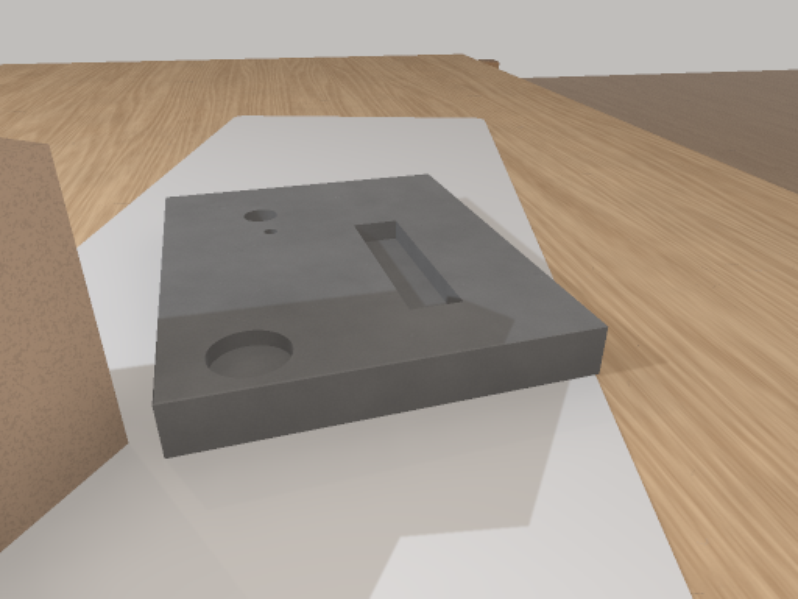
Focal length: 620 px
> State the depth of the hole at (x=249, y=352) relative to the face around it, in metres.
0.006 metres
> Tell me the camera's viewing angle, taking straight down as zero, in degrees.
62 deg
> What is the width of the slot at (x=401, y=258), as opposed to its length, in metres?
0.022 metres
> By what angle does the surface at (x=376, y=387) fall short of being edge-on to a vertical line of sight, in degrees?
0 deg
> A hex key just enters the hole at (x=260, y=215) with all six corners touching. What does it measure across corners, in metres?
0.017 metres
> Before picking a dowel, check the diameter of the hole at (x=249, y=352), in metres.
0.029 metres
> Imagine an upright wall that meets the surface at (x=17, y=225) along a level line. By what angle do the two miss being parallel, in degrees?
0 deg
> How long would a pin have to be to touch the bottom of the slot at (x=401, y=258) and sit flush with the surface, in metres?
0.010 metres
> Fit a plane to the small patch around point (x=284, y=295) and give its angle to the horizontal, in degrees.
0 deg
